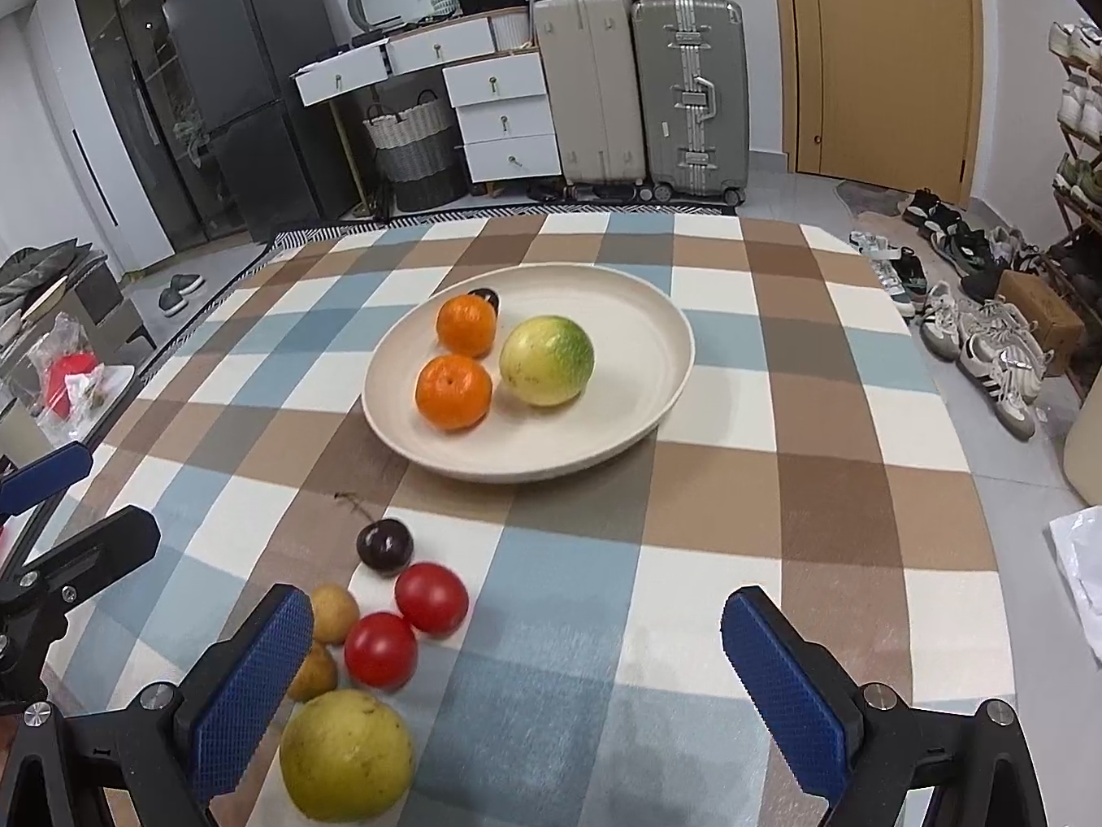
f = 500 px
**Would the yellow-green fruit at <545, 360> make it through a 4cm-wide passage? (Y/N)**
N

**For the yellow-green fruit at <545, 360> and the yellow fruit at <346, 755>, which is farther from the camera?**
the yellow-green fruit

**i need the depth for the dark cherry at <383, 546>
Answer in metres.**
0.258m

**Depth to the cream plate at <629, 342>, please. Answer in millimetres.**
355mm

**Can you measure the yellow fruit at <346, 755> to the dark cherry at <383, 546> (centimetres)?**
11.9cm

